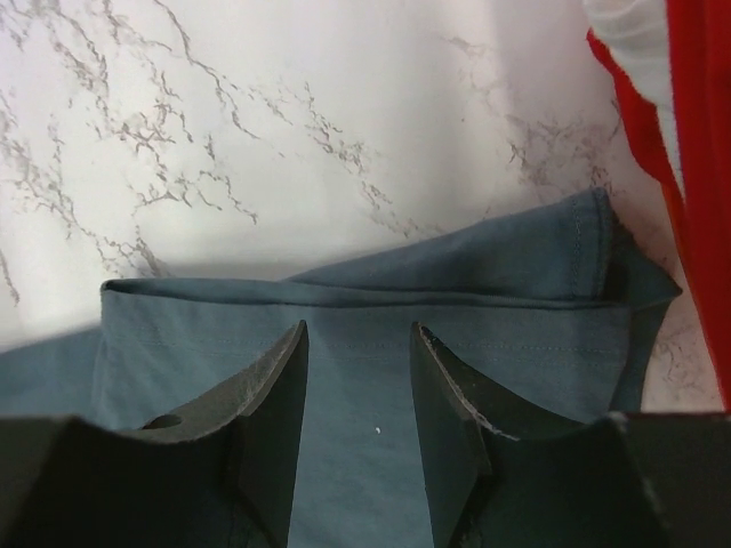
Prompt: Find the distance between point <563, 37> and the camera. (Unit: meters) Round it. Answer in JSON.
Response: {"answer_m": 0.15}

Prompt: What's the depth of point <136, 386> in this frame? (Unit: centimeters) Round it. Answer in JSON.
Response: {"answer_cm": 19}

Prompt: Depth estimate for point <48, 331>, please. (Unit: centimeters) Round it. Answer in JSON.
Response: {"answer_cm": 21}

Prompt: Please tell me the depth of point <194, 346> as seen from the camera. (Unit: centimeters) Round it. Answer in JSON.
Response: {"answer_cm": 18}

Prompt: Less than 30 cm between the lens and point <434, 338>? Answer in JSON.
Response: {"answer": true}

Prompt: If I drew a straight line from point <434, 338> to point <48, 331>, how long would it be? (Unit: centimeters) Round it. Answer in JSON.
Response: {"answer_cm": 19}

